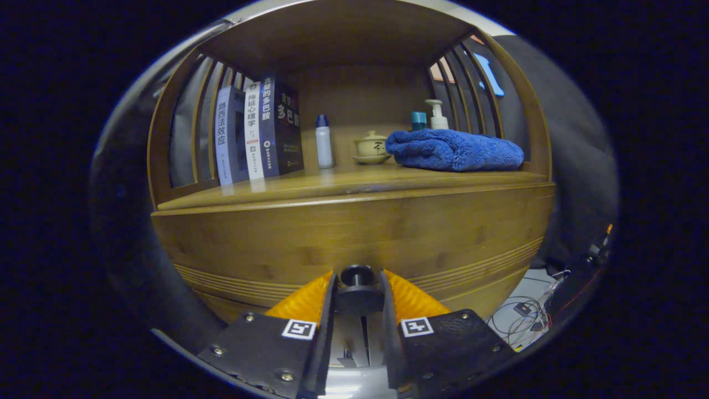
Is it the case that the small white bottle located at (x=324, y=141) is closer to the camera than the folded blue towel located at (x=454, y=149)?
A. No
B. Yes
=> A.
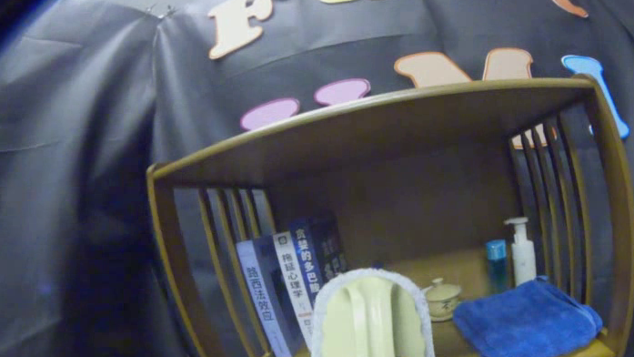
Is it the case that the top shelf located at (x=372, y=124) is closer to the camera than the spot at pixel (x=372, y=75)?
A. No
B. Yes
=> B.
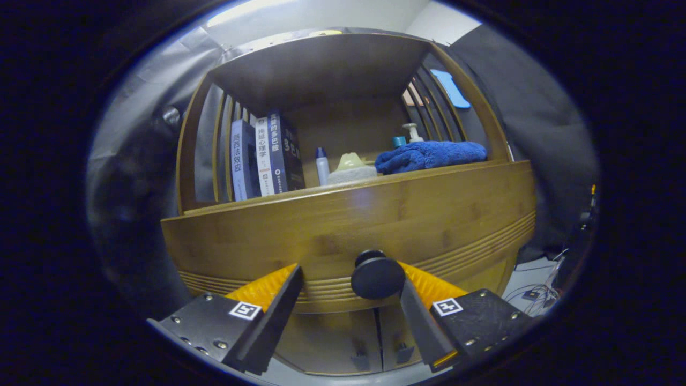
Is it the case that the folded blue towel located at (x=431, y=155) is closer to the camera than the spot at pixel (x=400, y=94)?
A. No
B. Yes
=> B.
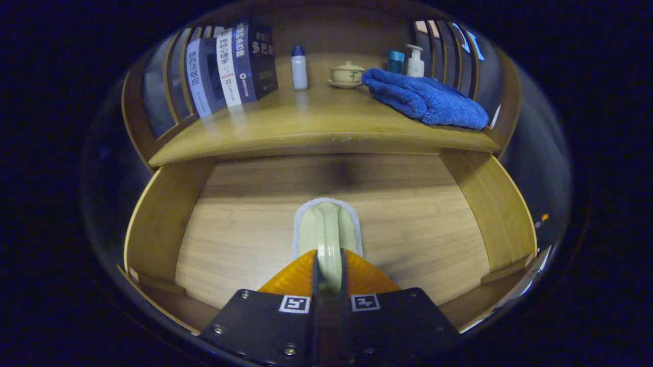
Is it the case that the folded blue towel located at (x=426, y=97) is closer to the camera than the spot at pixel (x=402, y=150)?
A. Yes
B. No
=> A.
